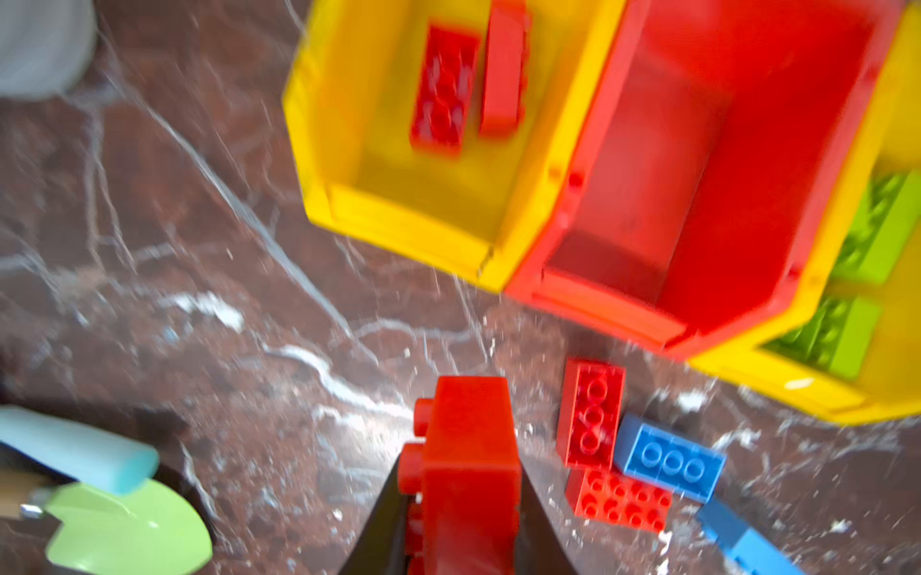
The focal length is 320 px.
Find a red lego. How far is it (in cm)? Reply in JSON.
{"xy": [593, 384], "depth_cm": 21.5}
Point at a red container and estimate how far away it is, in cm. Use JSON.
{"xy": [669, 254], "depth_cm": 22.3}
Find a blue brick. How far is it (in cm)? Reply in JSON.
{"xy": [657, 458], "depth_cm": 21.6}
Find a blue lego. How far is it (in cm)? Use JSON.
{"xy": [743, 544], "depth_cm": 21.3}
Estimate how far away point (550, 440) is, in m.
0.234
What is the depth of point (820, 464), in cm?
24.6
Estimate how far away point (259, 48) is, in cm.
20.6
